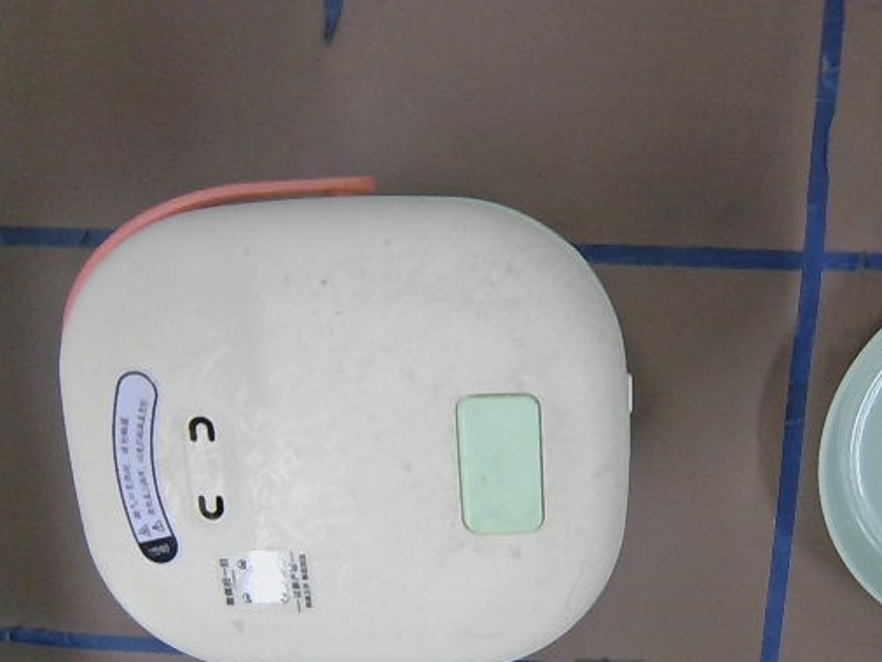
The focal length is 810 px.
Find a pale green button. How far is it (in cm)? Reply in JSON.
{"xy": [496, 423], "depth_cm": 25.0}
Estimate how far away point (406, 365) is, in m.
0.248
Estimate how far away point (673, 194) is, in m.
0.410
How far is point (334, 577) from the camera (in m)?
0.264
